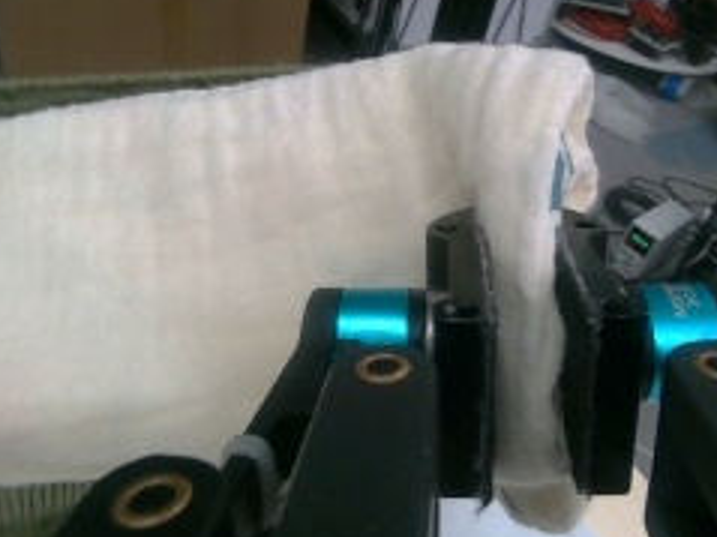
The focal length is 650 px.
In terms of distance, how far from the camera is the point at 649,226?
150.6 centimetres

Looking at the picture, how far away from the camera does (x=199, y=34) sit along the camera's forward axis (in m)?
1.80

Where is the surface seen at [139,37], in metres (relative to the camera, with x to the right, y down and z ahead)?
(-0.553, -0.594, 1.728)

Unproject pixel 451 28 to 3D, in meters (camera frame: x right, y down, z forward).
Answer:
(0.183, -0.469, 1.244)

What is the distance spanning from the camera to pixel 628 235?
153.3 centimetres

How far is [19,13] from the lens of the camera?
1.56 meters

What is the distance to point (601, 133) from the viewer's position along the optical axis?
2222mm

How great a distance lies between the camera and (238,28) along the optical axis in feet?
6.05

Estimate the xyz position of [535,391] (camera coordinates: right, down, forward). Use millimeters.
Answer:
(25, 17, 90)

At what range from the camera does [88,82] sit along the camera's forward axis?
39.3 centimetres

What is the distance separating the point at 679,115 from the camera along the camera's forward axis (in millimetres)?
2447

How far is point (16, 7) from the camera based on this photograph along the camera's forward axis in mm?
1554
